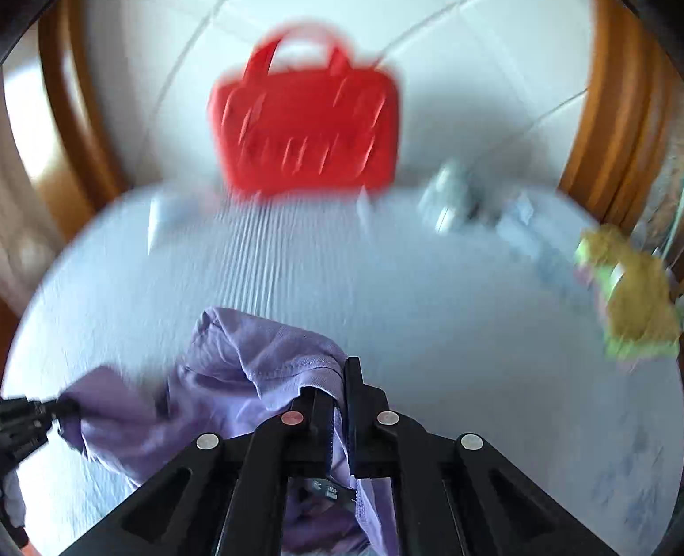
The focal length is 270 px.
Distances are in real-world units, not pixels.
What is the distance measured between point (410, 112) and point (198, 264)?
630mm

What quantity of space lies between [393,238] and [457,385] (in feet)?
0.76

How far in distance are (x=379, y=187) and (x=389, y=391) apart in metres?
0.33

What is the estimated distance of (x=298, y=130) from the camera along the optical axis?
0.36 m

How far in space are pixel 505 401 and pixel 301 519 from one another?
231 mm

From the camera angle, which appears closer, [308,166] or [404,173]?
[308,166]

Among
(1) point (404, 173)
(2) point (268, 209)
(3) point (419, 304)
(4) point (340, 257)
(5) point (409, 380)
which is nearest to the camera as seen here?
(5) point (409, 380)

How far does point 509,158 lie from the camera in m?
0.68

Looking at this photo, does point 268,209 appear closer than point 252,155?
No

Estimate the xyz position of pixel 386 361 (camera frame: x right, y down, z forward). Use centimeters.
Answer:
(4.7, 8.7, 27.4)

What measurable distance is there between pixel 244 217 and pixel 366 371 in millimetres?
342

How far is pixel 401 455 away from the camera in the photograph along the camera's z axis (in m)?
0.06

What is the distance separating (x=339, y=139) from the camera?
14.76 inches

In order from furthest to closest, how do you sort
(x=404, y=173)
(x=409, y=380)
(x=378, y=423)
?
(x=404, y=173) → (x=409, y=380) → (x=378, y=423)

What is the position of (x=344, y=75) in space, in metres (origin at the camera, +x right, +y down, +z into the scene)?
(0.004, -0.288, 0.308)

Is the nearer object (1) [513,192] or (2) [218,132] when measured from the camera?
(2) [218,132]

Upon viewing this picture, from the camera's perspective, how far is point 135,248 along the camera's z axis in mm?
424

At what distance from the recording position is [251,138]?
1.197ft

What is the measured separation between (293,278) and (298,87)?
274 mm

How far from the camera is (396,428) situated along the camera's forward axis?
7.0 cm

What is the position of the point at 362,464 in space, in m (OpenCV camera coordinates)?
(0.006, 0.051, 0.062)

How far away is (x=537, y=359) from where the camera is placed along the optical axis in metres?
0.26

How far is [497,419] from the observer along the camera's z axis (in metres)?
0.22
